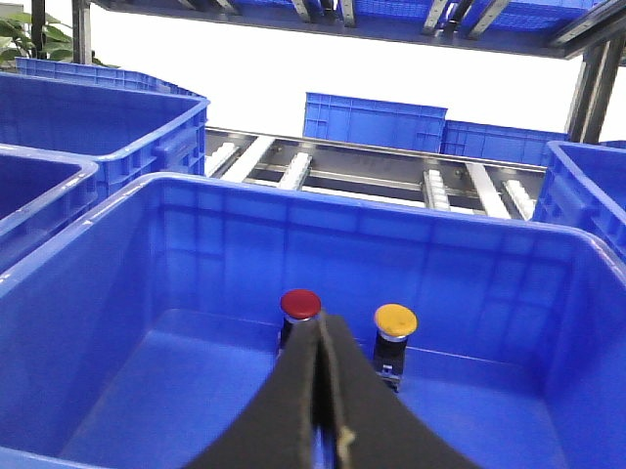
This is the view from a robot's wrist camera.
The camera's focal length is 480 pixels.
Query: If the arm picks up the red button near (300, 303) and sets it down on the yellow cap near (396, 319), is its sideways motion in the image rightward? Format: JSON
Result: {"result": "yes"}
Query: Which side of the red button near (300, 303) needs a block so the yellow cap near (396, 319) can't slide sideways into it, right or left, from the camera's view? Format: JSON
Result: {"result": "right"}
